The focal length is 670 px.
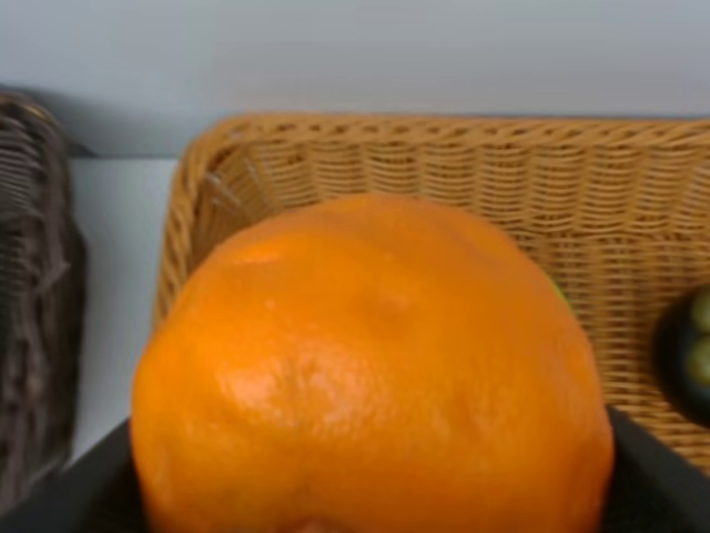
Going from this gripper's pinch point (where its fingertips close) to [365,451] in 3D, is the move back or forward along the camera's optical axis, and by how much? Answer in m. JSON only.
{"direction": "back", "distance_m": 0.042}

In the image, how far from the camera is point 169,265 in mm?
297

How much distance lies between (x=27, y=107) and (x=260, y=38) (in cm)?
12.5

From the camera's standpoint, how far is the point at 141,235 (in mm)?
380

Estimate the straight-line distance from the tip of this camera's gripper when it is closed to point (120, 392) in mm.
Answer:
271

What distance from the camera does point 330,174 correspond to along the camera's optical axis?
336 millimetres

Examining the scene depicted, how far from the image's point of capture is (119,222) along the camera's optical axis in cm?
38.3

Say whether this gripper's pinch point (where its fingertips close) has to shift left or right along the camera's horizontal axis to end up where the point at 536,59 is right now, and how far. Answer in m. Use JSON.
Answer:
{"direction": "right", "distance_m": 0.075}

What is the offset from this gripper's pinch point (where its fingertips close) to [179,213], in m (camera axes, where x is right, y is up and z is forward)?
(-0.084, 0.056, 0.185)

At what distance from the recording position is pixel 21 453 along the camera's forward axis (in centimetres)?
30.9

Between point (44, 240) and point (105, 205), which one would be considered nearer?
point (44, 240)

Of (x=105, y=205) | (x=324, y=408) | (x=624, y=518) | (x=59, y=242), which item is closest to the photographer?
(x=324, y=408)

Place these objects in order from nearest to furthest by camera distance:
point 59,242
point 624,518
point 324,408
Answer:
1. point 324,408
2. point 624,518
3. point 59,242

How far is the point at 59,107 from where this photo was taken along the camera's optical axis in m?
0.355

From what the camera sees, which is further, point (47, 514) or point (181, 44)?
point (181, 44)

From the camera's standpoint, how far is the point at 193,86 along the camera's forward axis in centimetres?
32.8

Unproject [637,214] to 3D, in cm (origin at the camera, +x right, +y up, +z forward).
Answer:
(14.5, 2.8, 34.5)

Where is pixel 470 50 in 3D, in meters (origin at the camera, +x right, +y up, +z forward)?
(0.051, 0.095, 0.291)

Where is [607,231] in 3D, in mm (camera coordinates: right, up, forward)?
(133, 20, 352)

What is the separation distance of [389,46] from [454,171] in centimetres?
7.1

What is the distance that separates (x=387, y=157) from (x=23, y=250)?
201 mm

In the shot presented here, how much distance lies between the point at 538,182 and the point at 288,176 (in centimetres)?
12.5

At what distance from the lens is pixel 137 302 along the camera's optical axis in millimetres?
369

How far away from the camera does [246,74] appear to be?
12.45 inches

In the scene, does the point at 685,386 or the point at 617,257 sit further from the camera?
the point at 617,257

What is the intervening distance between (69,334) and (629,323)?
0.285 metres

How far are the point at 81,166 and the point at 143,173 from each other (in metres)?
0.038
